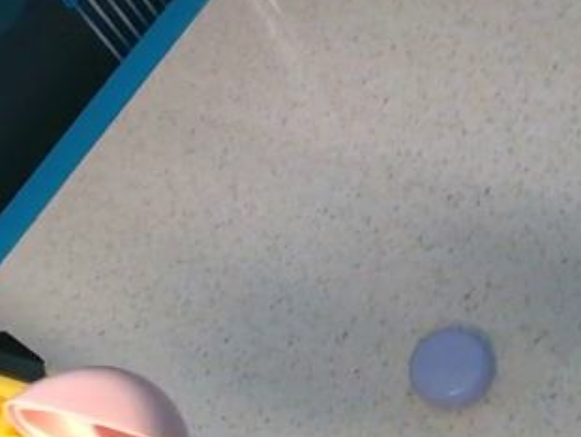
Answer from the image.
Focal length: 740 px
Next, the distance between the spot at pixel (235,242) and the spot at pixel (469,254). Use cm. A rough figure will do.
19 cm
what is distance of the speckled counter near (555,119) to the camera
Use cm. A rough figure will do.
53 cm
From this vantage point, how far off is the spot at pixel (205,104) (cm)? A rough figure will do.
73 cm
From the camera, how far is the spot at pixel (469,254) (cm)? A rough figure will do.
50 cm
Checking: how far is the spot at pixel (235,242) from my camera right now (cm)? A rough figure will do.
60 cm
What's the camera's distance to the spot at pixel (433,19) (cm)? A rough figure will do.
65 cm
